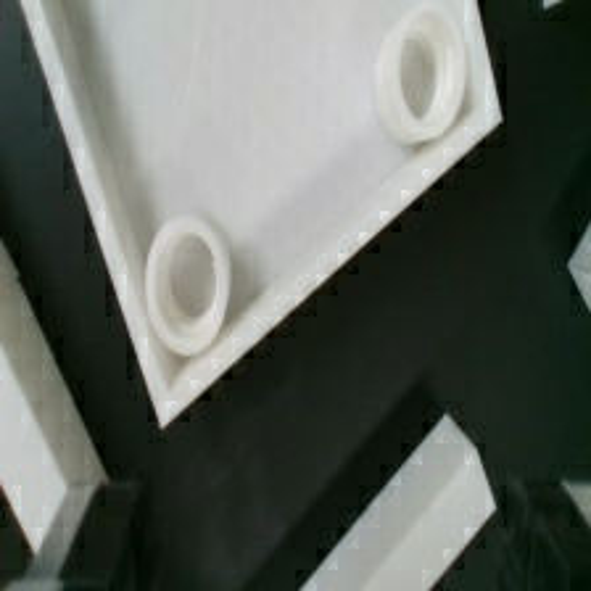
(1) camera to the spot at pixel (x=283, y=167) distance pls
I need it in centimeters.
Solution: 19.9cm.
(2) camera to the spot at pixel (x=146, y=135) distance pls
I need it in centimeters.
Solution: 18.9cm.
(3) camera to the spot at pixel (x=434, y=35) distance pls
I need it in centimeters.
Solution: 18.2cm.
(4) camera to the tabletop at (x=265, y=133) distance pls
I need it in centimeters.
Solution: 19.6cm.
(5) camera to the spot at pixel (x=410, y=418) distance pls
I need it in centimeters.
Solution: 21.9cm.
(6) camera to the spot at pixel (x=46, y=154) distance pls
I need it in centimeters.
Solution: 18.5cm.
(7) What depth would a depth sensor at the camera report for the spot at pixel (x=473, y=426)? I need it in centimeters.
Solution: 22.5cm.
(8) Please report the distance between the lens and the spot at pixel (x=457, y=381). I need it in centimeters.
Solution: 22.2cm.
